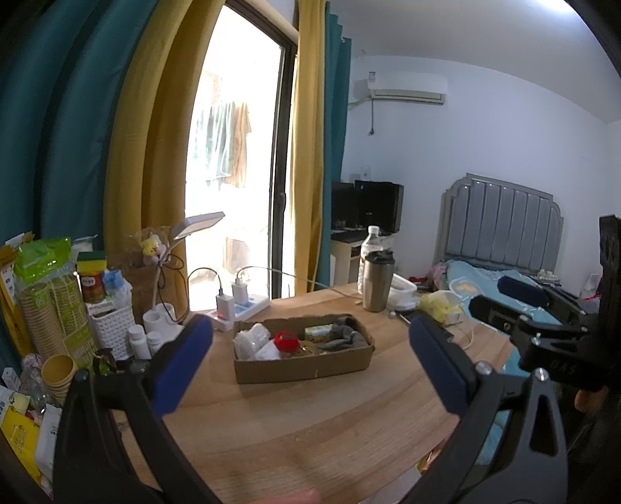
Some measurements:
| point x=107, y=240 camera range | 0.5 metres |
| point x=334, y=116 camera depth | 1.7 metres |
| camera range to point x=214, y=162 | 1.7 metres |
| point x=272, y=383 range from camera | 0.4 metres |
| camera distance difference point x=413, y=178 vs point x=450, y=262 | 0.3 metres |
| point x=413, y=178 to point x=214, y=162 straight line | 1.8 metres |
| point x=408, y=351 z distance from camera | 0.5 metres |
